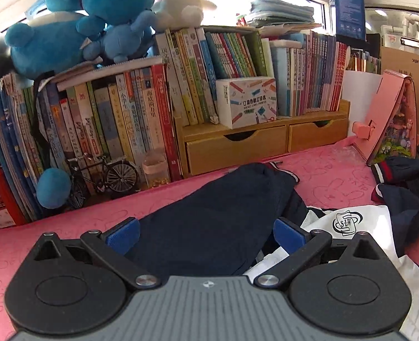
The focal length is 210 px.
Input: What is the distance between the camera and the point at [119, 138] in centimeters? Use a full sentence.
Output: The range from the camera to the point at [119, 138] is 38.1 cm.
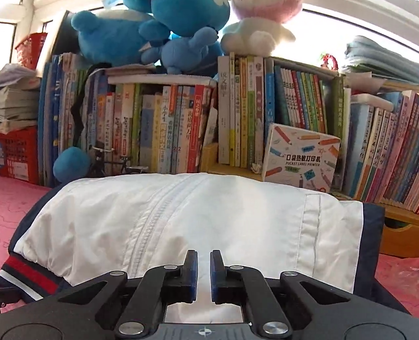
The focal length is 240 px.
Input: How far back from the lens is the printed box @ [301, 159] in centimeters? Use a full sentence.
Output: The image puts the printed box @ [301, 159] at a depth of 37.2 cm.
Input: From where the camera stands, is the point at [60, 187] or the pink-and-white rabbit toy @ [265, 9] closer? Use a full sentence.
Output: Of the point at [60, 187] and the pink-and-white rabbit toy @ [265, 9], the one in front from the camera's view is the point at [60, 187].
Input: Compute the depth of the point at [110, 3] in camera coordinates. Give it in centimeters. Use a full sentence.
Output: From the lens, the point at [110, 3] is about 44.4 cm away.
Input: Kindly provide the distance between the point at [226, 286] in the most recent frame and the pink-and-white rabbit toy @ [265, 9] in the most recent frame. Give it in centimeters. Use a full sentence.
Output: The point at [226, 286] in the most recent frame and the pink-and-white rabbit toy @ [265, 9] in the most recent frame are 49.3 cm apart.
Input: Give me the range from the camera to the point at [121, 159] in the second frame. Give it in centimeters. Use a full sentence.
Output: The depth of the point at [121, 159] in the second frame is 46.0 cm.
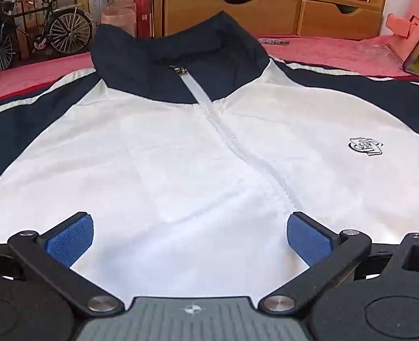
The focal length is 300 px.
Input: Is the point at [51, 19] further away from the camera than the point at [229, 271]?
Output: yes
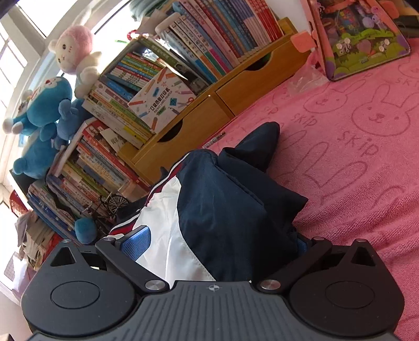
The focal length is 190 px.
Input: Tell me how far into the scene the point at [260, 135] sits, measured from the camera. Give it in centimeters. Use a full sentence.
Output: The range from the camera to the point at [260, 135] is 23.5 cm.
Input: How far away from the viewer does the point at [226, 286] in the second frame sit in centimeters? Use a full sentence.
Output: The distance between the lens and the point at [226, 286] in the second frame is 8.7 cm.
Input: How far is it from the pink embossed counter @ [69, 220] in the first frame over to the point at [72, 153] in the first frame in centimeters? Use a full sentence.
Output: From the pink embossed counter @ [69, 220] in the first frame to the point at [72, 153] in the first frame it is 12.8 cm.
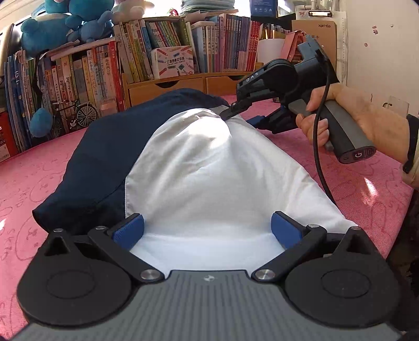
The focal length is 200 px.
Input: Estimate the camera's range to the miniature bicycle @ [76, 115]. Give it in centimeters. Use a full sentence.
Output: Looking through the camera, the miniature bicycle @ [76, 115] is about 44.9 cm away.
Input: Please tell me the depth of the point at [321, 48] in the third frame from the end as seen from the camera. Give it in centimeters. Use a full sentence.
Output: Along the camera's viewing axis, the point at [321, 48] in the third frame from the end is 46.1 cm out.
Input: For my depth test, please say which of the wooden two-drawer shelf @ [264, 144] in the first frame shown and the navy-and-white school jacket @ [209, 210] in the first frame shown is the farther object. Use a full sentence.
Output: Between the wooden two-drawer shelf @ [264, 144] in the first frame shown and the navy-and-white school jacket @ [209, 210] in the first frame shown, the greater distance from the camera belongs to the wooden two-drawer shelf.
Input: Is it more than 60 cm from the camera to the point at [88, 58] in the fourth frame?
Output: no
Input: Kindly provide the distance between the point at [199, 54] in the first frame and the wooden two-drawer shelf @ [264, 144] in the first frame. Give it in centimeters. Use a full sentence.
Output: In the real scene, the point at [199, 54] in the first frame and the wooden two-drawer shelf @ [264, 144] in the first frame are separated by 23.8 cm, point to point.
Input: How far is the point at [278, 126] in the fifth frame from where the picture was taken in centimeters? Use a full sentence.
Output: The point at [278, 126] in the fifth frame sits 29.9 cm from the camera.
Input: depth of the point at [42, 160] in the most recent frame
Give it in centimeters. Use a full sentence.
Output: Looking through the camera, the point at [42, 160] in the most recent frame is about 29.7 cm away.
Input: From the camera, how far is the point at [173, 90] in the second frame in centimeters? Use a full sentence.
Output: Seen from the camera, the point at [173, 90] in the second frame lies at a depth of 42.2 cm.
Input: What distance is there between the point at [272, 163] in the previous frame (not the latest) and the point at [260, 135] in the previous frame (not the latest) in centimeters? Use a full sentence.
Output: From the point at [272, 163] in the previous frame (not the latest) to the point at [260, 135] in the previous frame (not the latest) it is 3.9 cm.
